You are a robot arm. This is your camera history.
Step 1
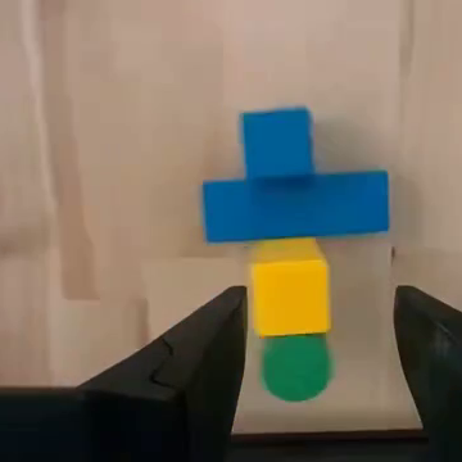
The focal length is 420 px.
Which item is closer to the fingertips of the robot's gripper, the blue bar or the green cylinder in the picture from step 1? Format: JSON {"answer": "green cylinder"}
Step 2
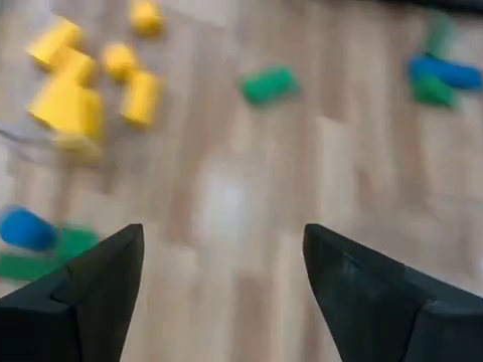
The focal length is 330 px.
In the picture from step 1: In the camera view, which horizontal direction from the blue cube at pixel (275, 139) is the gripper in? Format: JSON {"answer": "right"}
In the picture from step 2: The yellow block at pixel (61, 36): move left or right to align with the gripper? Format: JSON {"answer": "right"}
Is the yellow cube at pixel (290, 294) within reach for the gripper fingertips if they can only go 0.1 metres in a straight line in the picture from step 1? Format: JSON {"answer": true}
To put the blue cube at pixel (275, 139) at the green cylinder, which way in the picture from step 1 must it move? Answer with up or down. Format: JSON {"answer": "down"}
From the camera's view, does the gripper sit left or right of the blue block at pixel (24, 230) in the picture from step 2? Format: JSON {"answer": "right"}
